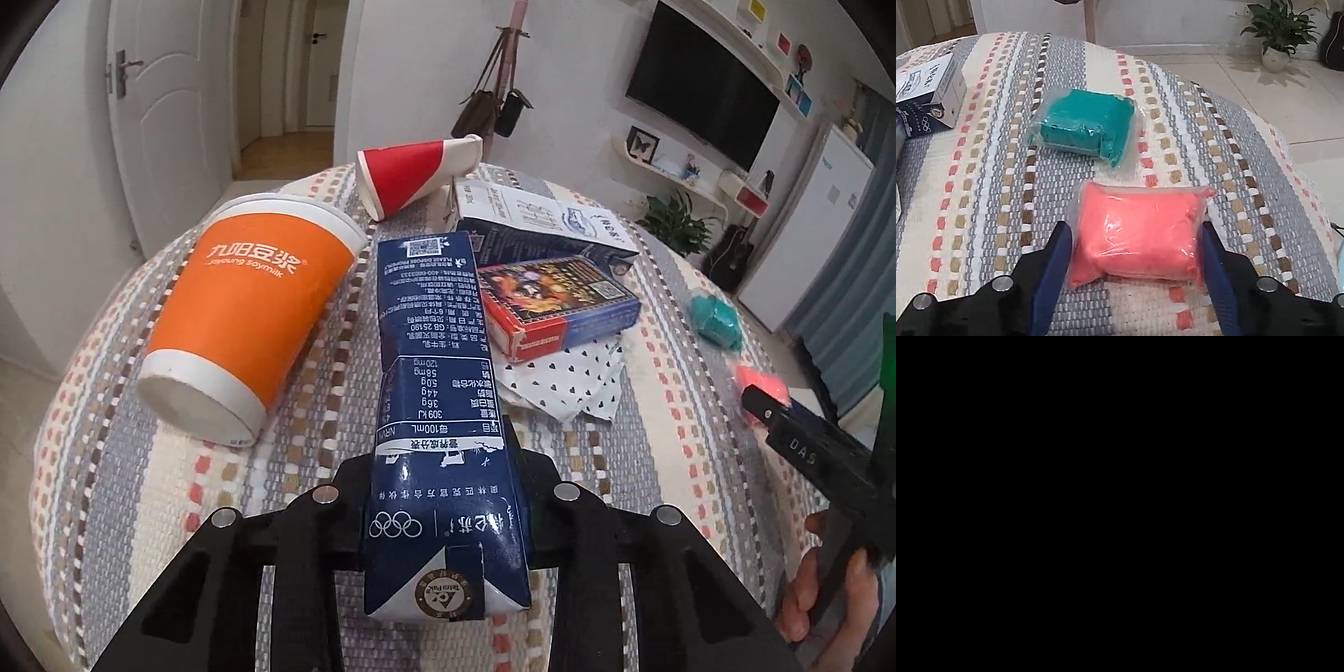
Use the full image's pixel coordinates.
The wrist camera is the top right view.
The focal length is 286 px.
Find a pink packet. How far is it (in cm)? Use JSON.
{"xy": [1137, 235], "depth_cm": 11.0}
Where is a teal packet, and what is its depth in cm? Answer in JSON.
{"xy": [1086, 126], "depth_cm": 15.0}
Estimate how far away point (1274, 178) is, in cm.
16.0
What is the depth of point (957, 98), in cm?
18.9
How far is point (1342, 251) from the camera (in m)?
0.205
